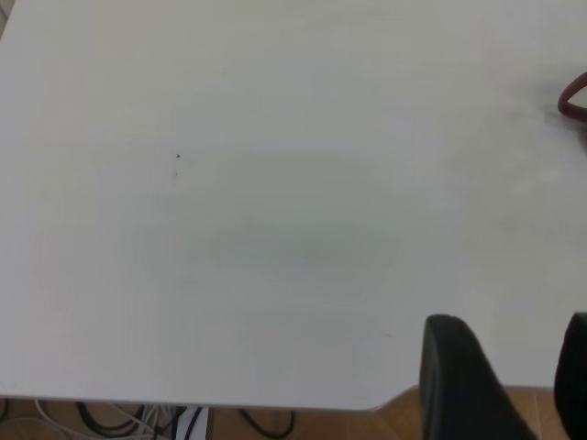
Which one is less deep in the scene, the point at (14, 64) or the point at (61, 312)?
point at (61, 312)
What is the distance between the camera and the point at (515, 308)? [m] Just the number.
0.486
camera to the point at (259, 194) distance pls
[m] Just the number.
0.538
